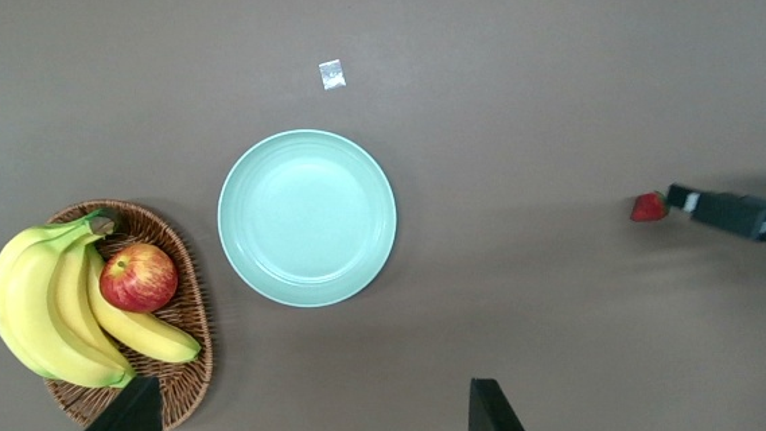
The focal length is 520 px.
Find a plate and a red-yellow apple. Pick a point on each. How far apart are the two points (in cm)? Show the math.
Plate: pixel (306, 209), depth ≈ 59.6 cm
Red-yellow apple: pixel (140, 276), depth ≈ 54.9 cm
Gap in the image plane ≈ 18.5 cm
Depth gap = 59.6 - 54.9 = 4.7 cm
Distance = √(gap in the image plane² + depth gap²) = √(18.5² + 4.7²) = 19.1 cm
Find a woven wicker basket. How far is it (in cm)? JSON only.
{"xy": [186, 381], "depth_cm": 60.7}
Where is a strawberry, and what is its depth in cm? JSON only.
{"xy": [649, 206], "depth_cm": 55.2}
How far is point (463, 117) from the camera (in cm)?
58.2
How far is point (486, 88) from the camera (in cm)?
57.8
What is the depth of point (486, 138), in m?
0.58
